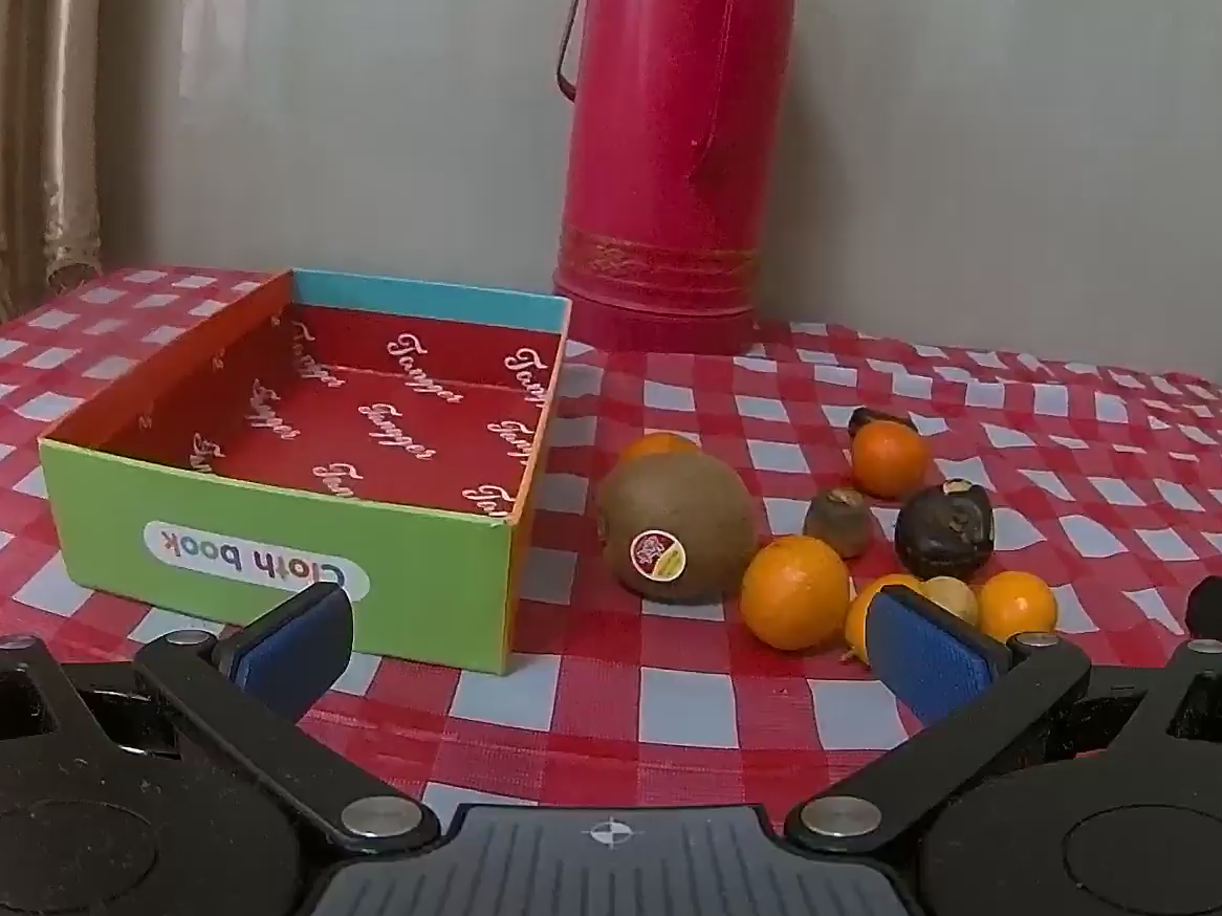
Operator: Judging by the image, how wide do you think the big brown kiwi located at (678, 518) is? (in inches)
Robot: 2.3
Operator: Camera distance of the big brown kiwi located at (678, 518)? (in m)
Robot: 0.271
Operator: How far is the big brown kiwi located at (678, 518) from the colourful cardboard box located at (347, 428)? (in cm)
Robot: 18.9
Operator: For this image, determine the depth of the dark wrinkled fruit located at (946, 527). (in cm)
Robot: 31.0
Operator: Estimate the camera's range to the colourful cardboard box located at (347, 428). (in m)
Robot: 0.375
